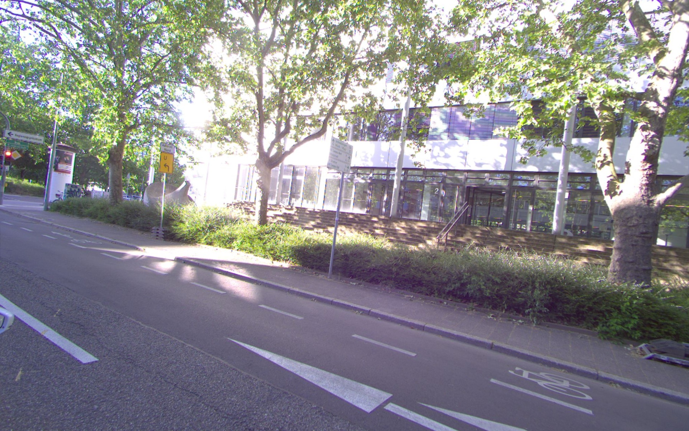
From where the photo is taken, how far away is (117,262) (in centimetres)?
847

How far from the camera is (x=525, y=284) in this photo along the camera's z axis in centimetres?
747

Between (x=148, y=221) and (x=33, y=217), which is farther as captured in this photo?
(x=33, y=217)

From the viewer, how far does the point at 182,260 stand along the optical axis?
996 centimetres

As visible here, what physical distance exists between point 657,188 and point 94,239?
1601 centimetres

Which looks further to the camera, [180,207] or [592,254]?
[180,207]

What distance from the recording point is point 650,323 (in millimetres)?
6223

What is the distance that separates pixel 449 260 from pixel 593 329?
10.7 ft

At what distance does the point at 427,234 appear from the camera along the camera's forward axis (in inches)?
631

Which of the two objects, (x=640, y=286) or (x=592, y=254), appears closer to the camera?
(x=640, y=286)

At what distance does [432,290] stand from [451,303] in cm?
60

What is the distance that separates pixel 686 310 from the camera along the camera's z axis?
20.1 ft

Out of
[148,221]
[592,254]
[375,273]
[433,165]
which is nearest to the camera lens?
[375,273]

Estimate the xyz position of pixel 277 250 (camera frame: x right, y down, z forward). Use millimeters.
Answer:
(-2105, 746, 10867)

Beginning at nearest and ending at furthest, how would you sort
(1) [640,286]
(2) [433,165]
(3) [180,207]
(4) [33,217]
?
(1) [640,286], (3) [180,207], (4) [33,217], (2) [433,165]

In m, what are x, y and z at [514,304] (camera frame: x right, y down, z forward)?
(3.51, 1.60, 7.40)

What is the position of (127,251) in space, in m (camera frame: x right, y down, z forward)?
(-6.49, 0.76, 10.51)

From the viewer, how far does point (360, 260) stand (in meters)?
9.67

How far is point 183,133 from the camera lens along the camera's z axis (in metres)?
19.9

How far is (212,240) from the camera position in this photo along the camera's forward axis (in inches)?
486

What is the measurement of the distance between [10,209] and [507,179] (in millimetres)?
28857

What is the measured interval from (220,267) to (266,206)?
3.34 m

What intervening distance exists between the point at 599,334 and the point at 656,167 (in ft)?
10.8
